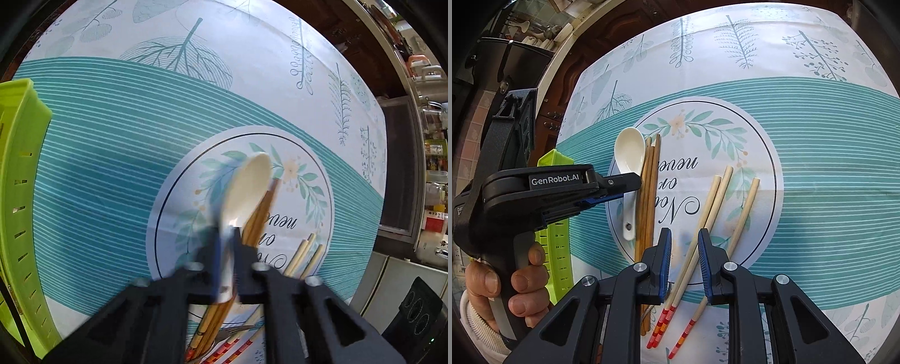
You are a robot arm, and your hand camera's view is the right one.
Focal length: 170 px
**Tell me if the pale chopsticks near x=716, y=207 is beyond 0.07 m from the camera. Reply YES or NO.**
YES

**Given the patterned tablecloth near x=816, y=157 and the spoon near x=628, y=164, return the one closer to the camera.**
The patterned tablecloth is nearer.

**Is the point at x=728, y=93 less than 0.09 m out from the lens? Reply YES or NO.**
NO

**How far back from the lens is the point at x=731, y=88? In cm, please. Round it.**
Somewhere near 15 cm.

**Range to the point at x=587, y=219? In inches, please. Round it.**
The point at x=587, y=219 sits about 9 in away.

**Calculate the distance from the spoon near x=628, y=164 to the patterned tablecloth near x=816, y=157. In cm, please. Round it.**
It's about 19 cm.

